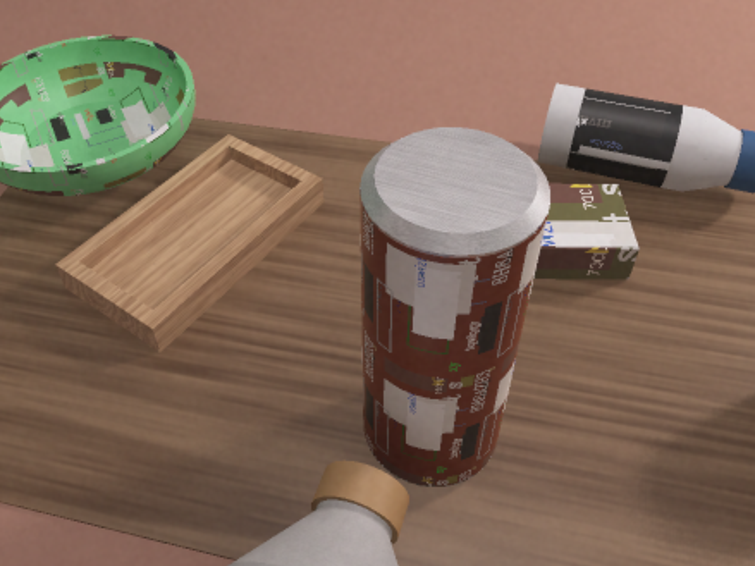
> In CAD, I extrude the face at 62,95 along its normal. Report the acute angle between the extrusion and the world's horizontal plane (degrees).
Approximately 53°.
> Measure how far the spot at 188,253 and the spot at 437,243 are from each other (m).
Approximately 0.199 meters.
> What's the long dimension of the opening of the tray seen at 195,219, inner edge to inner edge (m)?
Approximately 0.104 meters.
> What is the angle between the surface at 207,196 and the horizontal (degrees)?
Approximately 0°.
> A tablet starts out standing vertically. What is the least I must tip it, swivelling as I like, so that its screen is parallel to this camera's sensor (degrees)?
Approximately 49°.
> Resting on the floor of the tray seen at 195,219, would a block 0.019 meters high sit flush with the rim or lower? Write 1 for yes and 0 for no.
0
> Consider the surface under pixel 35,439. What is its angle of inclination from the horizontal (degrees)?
Approximately 0°.
